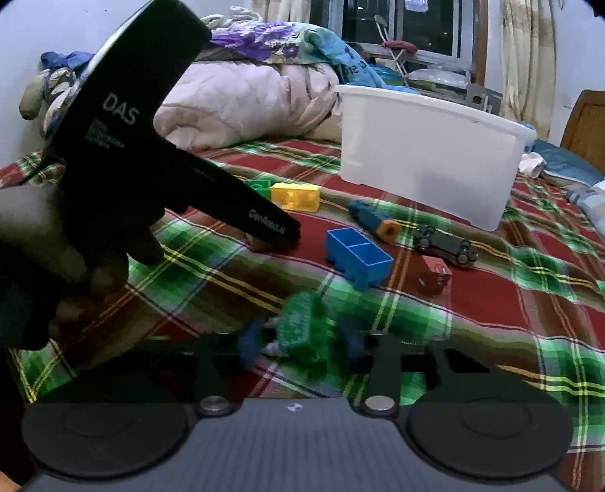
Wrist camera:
Give the depth of point (306, 153) relative to the camera. In centimeters, please.
Answer:
51.7 centimeters from the camera.
Is it the case that point (434, 84) lies farther from the camera than point (479, 223)?
Answer:
yep
What's the distance from my viewpoint to point (469, 210)? In centimeters, please.
Answer:
Close to 30.4 centimeters.
the camera and point (424, 214) less than 45 centimeters apart?
Answer:
yep
